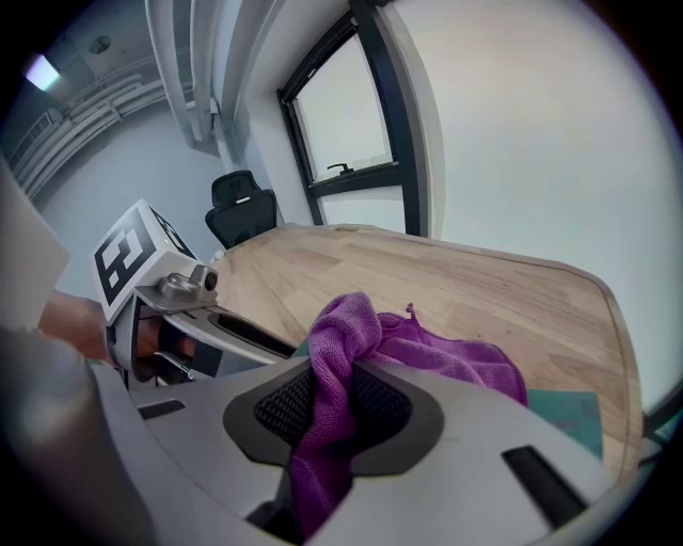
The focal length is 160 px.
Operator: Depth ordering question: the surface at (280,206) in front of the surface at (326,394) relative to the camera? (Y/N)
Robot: N
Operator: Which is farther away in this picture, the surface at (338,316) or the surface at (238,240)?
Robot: the surface at (238,240)
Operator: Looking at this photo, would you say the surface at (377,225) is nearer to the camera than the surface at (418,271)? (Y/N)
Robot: N
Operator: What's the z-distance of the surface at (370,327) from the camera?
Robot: 10.7 centimetres
